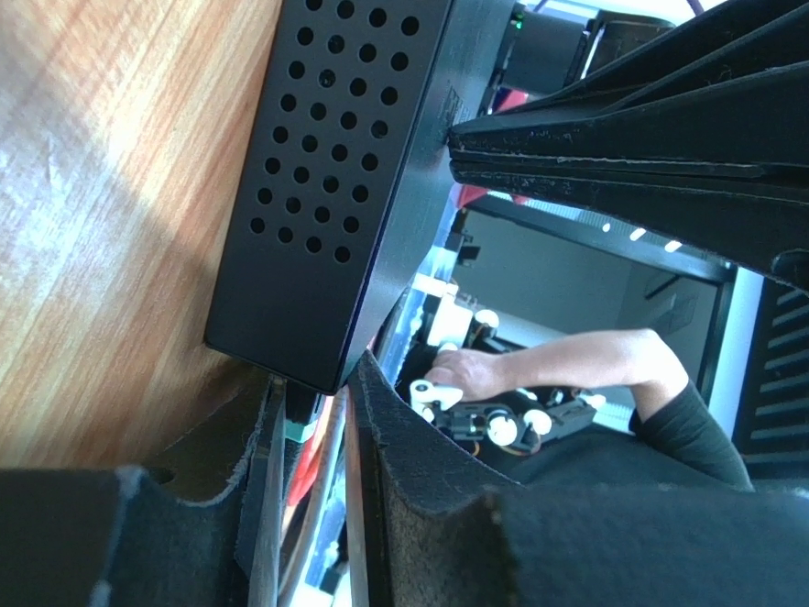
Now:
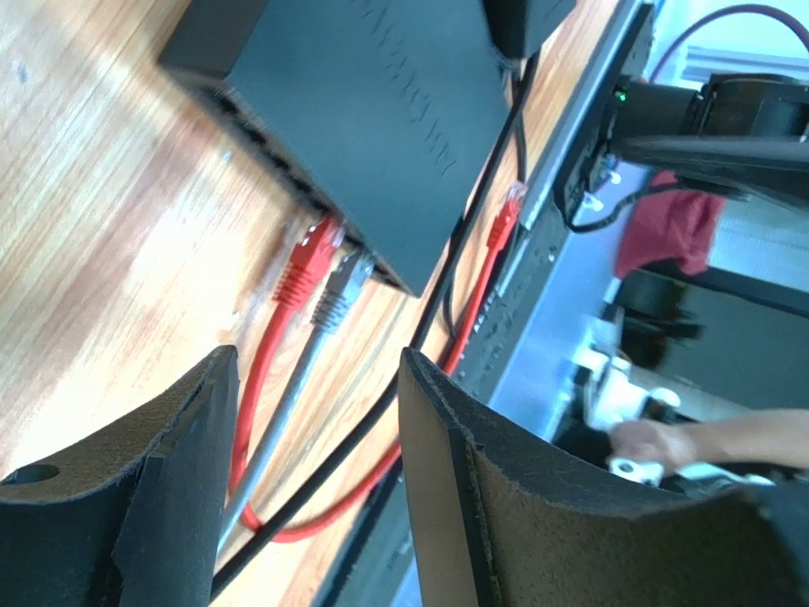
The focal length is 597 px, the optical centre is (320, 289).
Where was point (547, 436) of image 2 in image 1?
[399, 363]
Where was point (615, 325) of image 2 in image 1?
[455, 253]
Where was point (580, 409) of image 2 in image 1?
[423, 332]
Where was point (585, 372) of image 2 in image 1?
[434, 300]
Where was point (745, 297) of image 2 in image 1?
[511, 221]
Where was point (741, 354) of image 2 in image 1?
[508, 270]
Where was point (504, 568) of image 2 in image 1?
on the gripper
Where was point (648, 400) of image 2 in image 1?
[472, 321]
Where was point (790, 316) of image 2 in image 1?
[543, 236]
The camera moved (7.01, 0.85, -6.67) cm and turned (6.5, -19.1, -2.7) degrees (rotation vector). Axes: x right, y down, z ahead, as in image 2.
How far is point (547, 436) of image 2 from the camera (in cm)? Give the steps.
Same point in image 1: (399, 363)
Lens distortion: small
With the camera's turn undone = (399, 363) rotated by (-6.5, 19.1, 2.7) degrees = (618, 455)
Disparity in x = 618 - 547 = 71 px
Pixels from centre = 618 - 320 = 298 px
Depth = (focal length * move right - pixels from centre * move ahead) / disparity = (597 * 7.01 - 298 * (-6.67)) / 71 = (4184.97 - (-1987.66)) / 71 = 6172.63 / 71 = 86.9 cm
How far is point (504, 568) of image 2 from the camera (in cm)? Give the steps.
Same point in image 1: it moves with the camera, so can't triangulate
Depth by eye ≈ 6.3 cm
